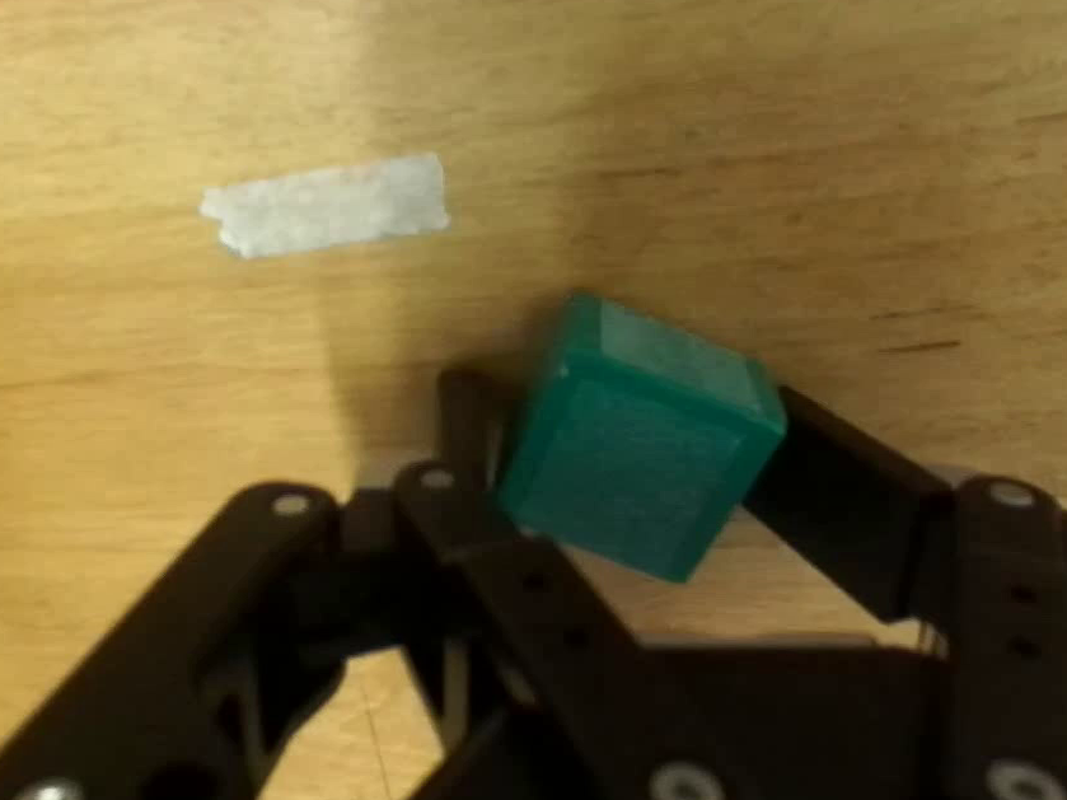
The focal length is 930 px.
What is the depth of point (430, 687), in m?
0.119
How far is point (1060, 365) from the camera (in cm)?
14.7
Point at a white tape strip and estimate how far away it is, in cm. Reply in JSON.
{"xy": [327, 206], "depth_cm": 15.3}
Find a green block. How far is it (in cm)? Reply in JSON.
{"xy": [636, 449], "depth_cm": 13.4}
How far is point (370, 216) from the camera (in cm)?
15.3
